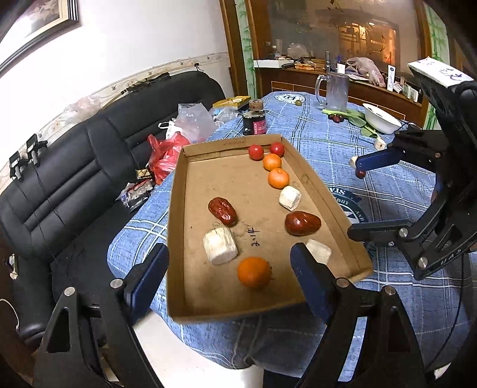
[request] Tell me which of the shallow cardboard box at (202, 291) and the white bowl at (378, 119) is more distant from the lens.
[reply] It's the white bowl.
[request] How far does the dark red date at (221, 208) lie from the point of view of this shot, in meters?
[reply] Roughly 0.225 meters from the viewpoint.
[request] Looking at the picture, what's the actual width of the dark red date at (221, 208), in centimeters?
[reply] About 2.4 centimeters.
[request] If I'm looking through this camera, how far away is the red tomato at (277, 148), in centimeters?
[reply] Maybe 33.4 centimeters.
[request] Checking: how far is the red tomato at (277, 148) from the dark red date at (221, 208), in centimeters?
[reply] 18.2 centimeters or so.
